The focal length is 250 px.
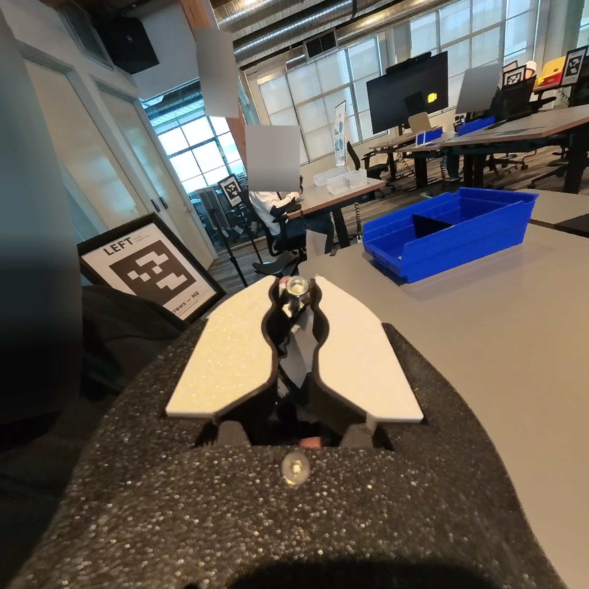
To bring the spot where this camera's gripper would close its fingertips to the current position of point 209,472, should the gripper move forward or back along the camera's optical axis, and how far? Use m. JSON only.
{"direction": "back", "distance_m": 0.096}

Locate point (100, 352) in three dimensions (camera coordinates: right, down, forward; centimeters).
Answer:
(-20.0, 6.0, 25.5)

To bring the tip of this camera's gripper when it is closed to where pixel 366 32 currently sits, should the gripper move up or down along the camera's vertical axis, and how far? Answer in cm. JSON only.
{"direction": "up", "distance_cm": 509.3}

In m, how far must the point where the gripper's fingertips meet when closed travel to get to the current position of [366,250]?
0.600

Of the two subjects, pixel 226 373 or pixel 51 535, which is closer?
pixel 51 535

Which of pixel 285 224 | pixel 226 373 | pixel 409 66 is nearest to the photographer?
pixel 226 373

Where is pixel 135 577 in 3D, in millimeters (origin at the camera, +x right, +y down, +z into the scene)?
(-23, 42, 36)

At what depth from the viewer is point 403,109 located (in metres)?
4.928

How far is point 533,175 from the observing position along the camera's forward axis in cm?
294.8

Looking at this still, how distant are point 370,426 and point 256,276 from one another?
3.098 meters

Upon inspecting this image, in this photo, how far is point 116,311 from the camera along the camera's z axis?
31.7cm

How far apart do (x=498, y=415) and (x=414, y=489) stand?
33.2 centimetres

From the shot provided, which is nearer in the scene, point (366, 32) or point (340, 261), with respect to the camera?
point (340, 261)

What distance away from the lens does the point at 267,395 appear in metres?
0.072

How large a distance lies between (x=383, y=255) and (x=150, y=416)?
604 millimetres

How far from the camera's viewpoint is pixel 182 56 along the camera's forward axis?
3.300 metres

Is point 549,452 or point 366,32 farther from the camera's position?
point 366,32

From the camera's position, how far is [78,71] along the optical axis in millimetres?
2297

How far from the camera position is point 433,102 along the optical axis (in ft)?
15.603

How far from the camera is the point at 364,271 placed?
0.667 meters

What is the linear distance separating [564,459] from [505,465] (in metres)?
0.051

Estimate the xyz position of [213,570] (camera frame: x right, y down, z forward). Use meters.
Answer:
(-0.012, 0.041, 0.037)

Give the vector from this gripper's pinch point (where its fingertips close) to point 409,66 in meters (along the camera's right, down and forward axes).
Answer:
(2.126, -4.225, 4.440)

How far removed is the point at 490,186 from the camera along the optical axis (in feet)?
10.032

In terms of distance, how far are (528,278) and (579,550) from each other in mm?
400

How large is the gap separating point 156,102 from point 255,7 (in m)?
1.893

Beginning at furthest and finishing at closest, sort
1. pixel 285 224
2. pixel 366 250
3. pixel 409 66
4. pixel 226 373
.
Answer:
pixel 409 66 > pixel 285 224 > pixel 366 250 > pixel 226 373
